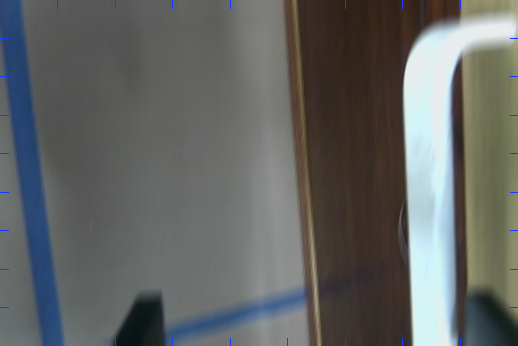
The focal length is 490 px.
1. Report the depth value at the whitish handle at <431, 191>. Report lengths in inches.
5.6 inches, roughly.
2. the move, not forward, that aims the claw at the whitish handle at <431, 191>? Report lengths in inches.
I'd say 1.3 inches to the right and 1.6 inches up.
